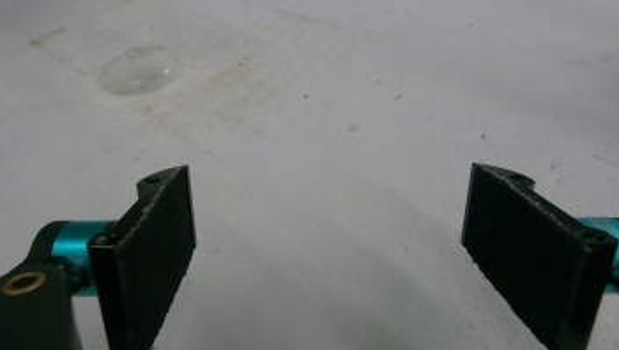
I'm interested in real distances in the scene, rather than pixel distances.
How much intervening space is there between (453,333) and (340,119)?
0.327 ft

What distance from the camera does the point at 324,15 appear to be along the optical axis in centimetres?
24.6

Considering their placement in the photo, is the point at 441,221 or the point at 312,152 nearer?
the point at 441,221

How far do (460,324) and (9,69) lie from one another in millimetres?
257

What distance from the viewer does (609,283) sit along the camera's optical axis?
0.227ft

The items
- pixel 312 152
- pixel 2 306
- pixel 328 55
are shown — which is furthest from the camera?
pixel 328 55

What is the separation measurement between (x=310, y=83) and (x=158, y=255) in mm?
138

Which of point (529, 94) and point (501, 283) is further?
point (529, 94)

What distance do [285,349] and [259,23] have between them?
0.642ft

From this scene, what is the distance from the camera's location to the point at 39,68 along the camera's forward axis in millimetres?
209

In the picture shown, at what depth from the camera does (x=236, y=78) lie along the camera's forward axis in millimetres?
200

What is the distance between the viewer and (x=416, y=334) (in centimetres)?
11.3

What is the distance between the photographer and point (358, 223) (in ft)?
0.456

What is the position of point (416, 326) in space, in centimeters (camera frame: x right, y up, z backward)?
(3.1, -4.4, -11.5)

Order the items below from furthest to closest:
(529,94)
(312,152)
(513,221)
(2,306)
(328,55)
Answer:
(328,55)
(529,94)
(312,152)
(513,221)
(2,306)

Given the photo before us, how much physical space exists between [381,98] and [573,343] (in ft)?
0.444

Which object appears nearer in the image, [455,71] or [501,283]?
[501,283]

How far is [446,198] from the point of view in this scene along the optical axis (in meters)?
0.147

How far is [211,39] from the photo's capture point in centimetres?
22.7

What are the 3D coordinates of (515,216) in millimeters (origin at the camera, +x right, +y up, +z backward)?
(43, -9, -83)

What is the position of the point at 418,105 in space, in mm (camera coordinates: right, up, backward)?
(51, 33, -183)

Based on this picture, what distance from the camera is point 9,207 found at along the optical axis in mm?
144

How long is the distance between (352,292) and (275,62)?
0.136 meters
